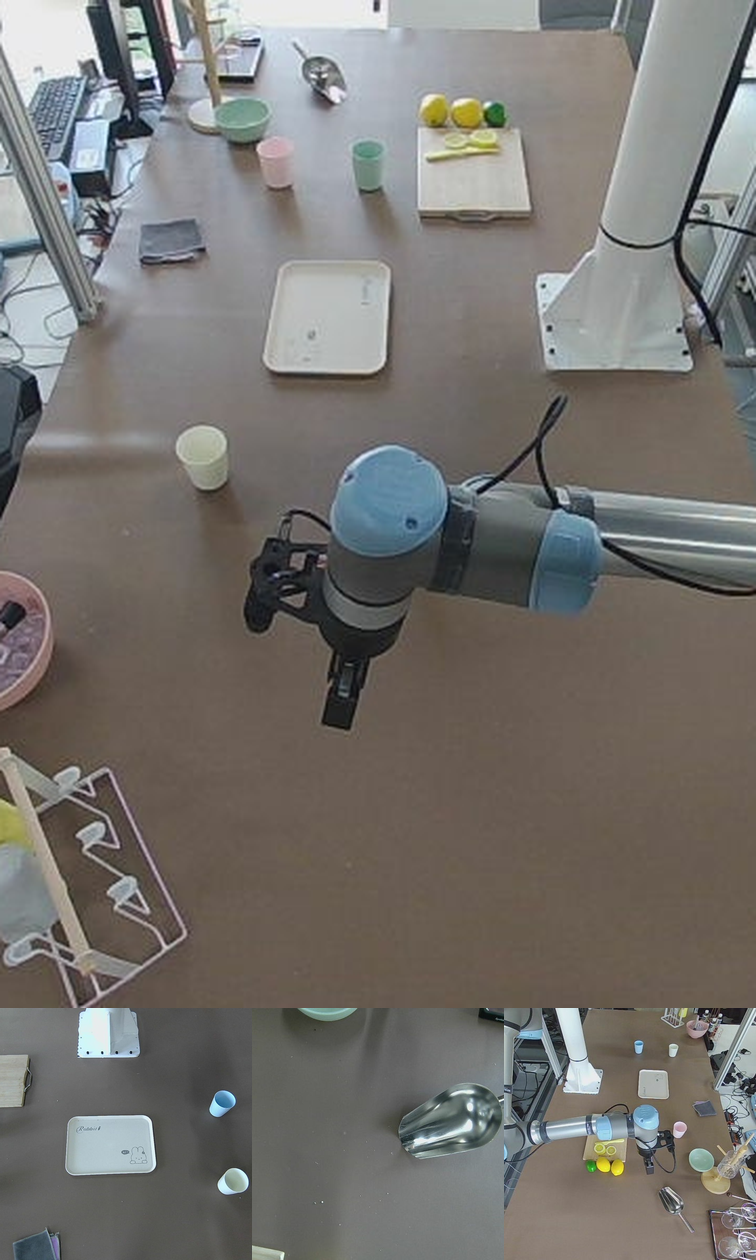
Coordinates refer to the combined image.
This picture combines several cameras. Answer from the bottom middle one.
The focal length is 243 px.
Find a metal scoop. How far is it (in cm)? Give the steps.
Pixel: (450, 1120)
Edges: (461, 1083), (474, 1149)
Size in the image = sqrt((474 - 461)**2 + (1149 - 1083)**2) = 67 px
Real size ~ 9.9 cm
Distance = focal length * real size / size in the image = 243 * 9.9 / 67 = 35.9 cm
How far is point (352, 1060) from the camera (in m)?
0.39
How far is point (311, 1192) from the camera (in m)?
0.38
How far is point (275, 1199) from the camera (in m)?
0.37
